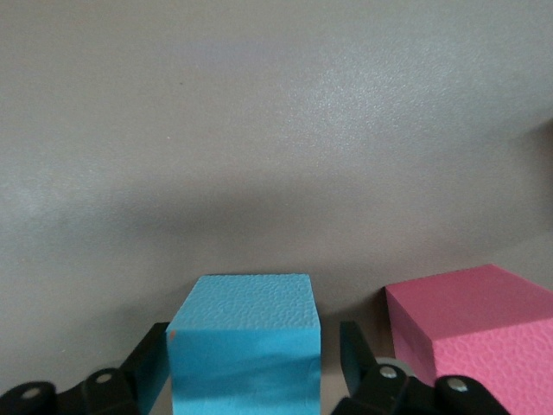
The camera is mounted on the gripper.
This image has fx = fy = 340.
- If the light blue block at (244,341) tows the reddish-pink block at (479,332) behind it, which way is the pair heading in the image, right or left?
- Left
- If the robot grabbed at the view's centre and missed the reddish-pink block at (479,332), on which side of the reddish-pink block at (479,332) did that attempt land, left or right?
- Left
